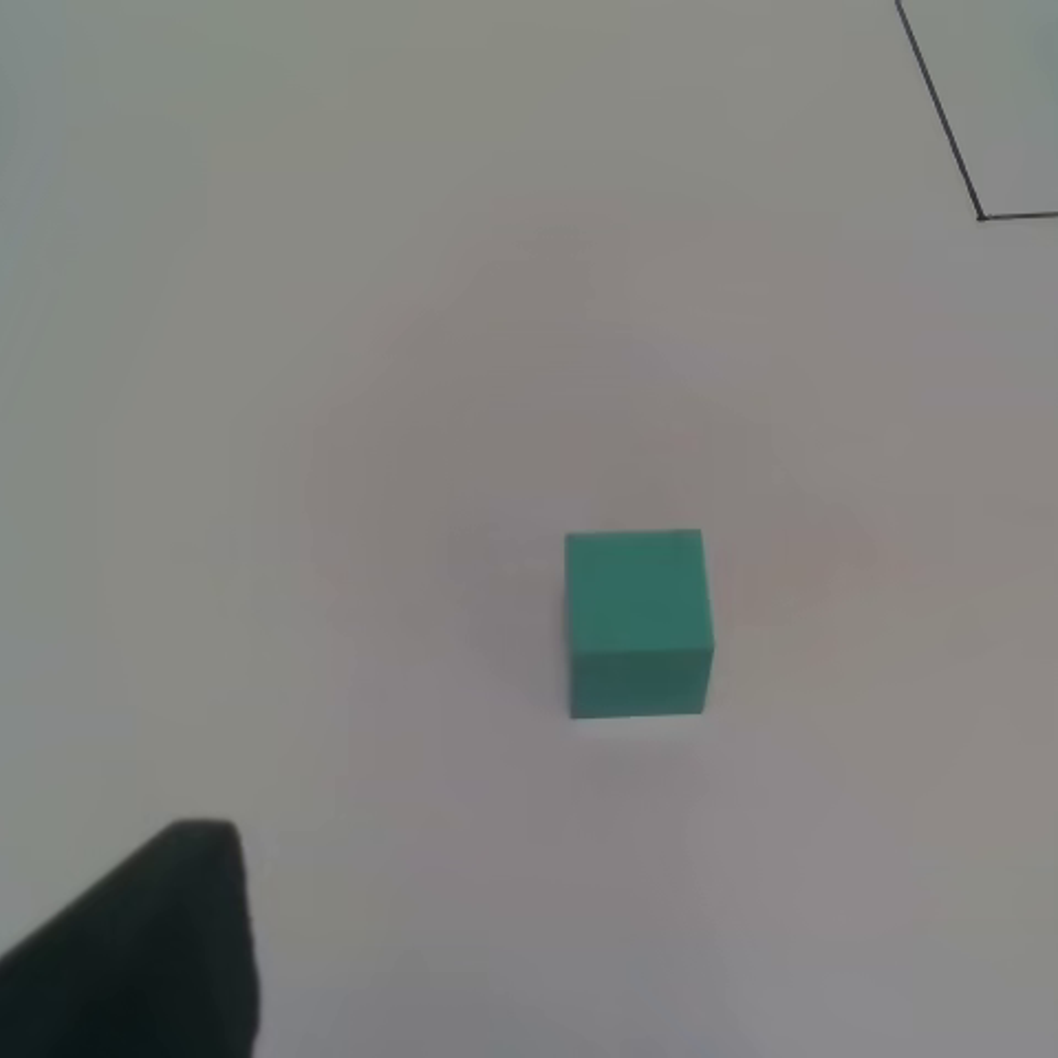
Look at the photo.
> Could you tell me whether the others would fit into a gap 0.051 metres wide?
Yes
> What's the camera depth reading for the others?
0.331 metres
